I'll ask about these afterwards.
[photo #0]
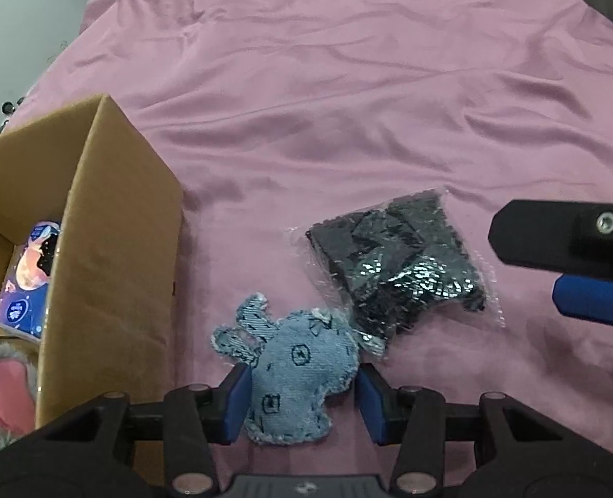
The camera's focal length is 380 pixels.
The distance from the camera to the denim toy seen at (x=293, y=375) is 0.146 m.
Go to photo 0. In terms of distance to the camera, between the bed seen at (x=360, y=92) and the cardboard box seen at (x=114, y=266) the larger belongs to the bed.
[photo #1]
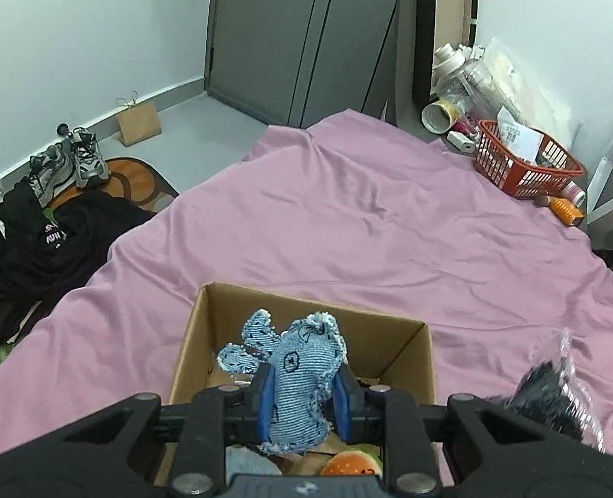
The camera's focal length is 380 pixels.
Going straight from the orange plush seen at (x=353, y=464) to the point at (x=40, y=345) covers 0.269 m.
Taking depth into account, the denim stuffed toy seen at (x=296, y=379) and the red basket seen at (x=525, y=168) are 0.522 m apart.
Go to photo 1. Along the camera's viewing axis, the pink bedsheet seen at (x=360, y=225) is 0.412 m out.
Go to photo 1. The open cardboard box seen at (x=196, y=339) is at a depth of 0.224 m.
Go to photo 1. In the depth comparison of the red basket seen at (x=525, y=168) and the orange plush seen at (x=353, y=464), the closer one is the orange plush.
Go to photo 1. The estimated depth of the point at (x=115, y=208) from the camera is 0.892 m.
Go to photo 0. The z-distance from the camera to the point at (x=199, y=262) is 0.192 m.
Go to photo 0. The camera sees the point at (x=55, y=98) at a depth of 0.278 m.
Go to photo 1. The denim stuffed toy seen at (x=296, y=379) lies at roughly 0.138 m from the camera.
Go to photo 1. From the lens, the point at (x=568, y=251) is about 0.456 m away.
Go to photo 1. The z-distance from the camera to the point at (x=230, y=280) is 0.342 m.
